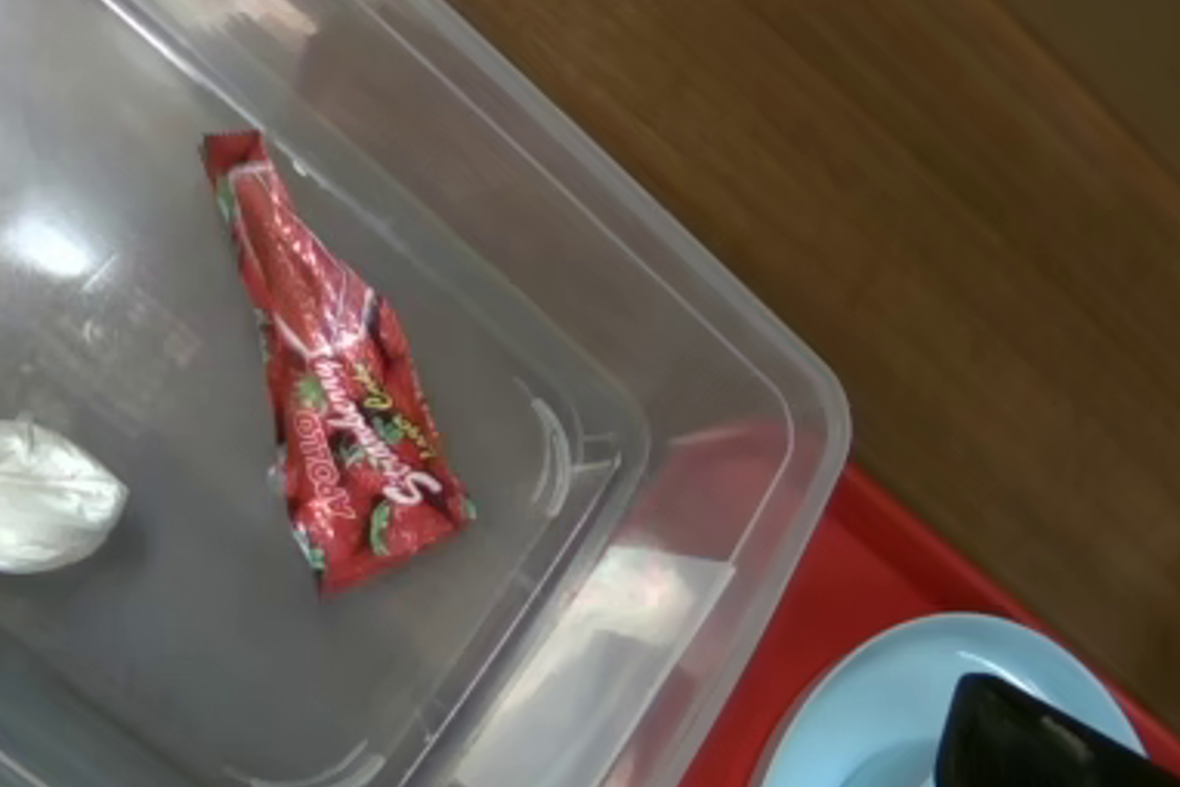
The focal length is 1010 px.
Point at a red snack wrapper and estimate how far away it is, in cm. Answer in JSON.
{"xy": [375, 492], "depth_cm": 29.6}
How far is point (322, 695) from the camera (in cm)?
29.4
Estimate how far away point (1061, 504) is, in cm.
40.4
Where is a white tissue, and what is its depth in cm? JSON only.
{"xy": [10, 495], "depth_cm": 24.6}
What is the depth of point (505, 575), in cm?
31.8
